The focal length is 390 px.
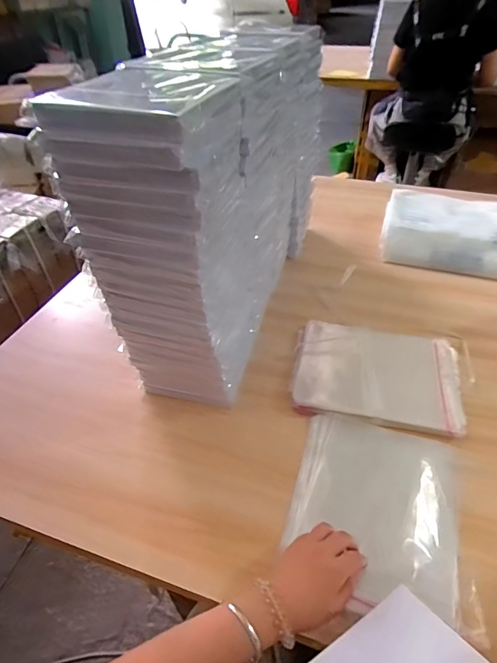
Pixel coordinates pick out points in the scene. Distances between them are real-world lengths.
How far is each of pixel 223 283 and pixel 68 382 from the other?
48.7 centimetres

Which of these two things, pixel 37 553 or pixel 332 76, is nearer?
pixel 37 553

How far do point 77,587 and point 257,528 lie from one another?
0.990 m

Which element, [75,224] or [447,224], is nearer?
[75,224]

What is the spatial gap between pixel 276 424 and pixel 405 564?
0.244 m

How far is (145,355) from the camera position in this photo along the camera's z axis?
0.597 metres

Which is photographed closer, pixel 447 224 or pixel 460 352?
pixel 460 352

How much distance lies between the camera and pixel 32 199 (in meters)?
1.548

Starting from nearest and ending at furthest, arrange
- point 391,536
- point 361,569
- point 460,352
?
1. point 361,569
2. point 391,536
3. point 460,352

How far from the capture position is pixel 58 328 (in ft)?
2.606

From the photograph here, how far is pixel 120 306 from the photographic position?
519 mm

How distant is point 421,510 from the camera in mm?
501

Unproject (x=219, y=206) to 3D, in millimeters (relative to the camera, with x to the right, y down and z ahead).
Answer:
(-32, -137, 429)

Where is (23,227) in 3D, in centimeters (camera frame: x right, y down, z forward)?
(-81.6, -37.6, 142.7)

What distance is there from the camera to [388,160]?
2.328m

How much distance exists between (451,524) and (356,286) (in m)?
0.488

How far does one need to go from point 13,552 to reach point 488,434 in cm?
132.7

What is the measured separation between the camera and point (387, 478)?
1.748 ft

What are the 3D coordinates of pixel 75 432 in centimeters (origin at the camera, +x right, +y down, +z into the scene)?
(-34.9, 20.5, 79.7)

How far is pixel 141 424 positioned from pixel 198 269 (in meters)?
0.322

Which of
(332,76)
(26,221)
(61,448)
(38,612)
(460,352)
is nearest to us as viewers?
(460,352)

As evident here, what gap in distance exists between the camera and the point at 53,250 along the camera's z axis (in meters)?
1.515

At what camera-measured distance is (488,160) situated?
2.239 meters
